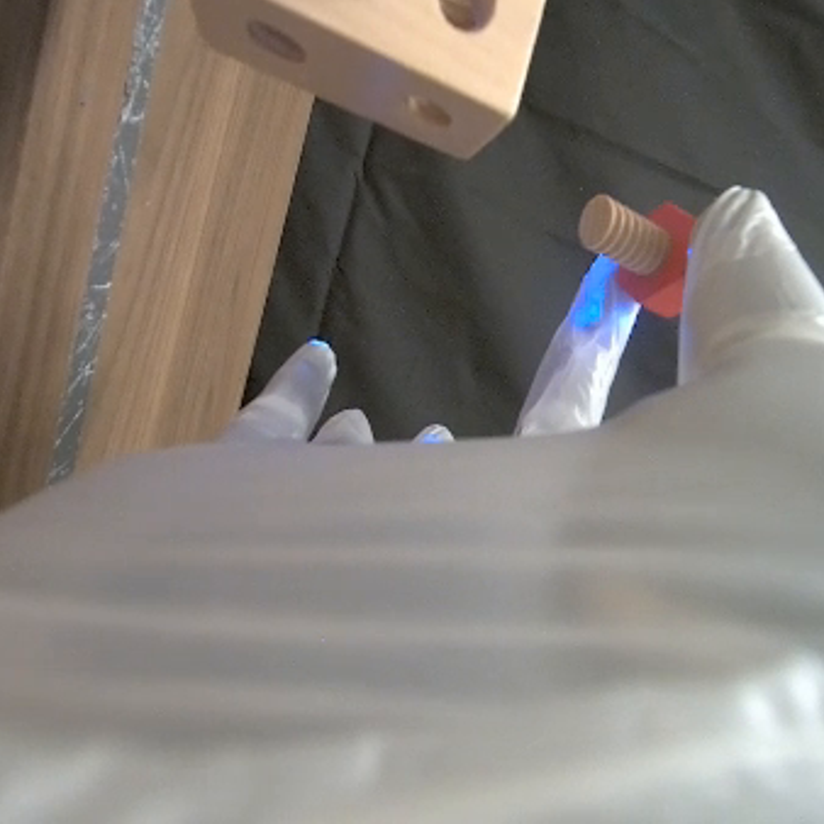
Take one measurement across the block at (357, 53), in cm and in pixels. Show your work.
Physical size ≈ 5.9 cm
Endpoints: (227, 53), (530, 53)
Apparent size = 530 − 227 = 303 px
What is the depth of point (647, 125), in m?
0.52
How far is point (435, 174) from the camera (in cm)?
49.6
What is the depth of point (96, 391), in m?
0.25
